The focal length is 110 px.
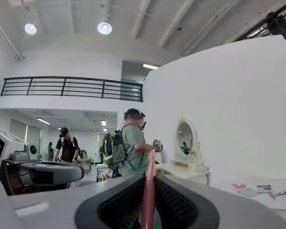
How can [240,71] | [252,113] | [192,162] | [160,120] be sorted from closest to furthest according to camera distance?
[252,113], [240,71], [192,162], [160,120]

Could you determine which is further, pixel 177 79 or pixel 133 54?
pixel 133 54

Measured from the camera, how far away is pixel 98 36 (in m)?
4.49

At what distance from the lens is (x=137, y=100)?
4108mm

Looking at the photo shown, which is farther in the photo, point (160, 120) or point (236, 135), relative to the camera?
point (160, 120)

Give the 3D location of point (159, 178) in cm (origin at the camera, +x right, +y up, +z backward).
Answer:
(1.6, -6.4, -9.9)

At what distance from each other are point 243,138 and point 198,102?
0.84 metres

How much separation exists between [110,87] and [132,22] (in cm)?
305.8

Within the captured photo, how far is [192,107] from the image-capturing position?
1672 mm

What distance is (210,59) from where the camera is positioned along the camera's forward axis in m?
1.35

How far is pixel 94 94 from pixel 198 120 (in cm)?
347.9

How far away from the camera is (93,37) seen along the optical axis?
4367 millimetres

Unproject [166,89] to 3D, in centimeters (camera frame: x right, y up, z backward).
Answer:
(55.1, 59.8, -253.4)

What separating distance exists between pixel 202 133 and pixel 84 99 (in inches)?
143.09

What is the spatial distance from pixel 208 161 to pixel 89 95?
12.821ft

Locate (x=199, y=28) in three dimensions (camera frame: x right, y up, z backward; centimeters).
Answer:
(246.0, 400.8, -398.0)

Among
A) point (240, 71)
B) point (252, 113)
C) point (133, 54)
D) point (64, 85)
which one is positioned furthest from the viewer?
point (133, 54)

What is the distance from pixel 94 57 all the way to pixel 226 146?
5.13 meters

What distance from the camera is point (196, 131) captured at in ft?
5.06

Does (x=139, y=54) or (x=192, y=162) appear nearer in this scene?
(x=192, y=162)

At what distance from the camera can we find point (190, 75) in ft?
5.78

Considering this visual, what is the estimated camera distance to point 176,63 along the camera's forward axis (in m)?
2.21

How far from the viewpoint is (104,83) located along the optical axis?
12.978ft
